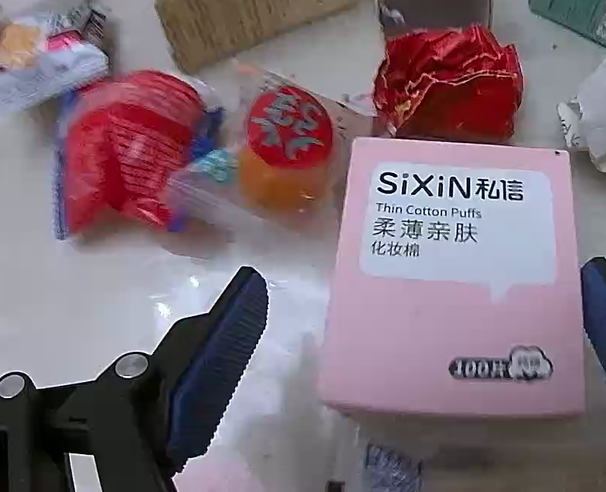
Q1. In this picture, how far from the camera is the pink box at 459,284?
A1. Approximately 4.2 in

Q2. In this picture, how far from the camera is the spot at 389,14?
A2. Approximately 6.3 in

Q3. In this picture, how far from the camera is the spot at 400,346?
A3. Approximately 4.1 in

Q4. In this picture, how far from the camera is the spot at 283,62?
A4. Approximately 8.1 in

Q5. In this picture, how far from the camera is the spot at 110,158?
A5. Approximately 6.3 in

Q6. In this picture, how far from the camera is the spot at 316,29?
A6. Approximately 8.3 in

